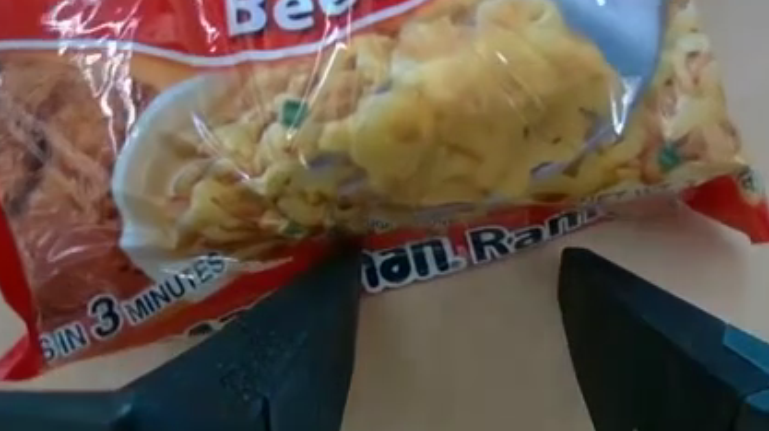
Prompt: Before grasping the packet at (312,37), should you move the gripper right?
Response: No.

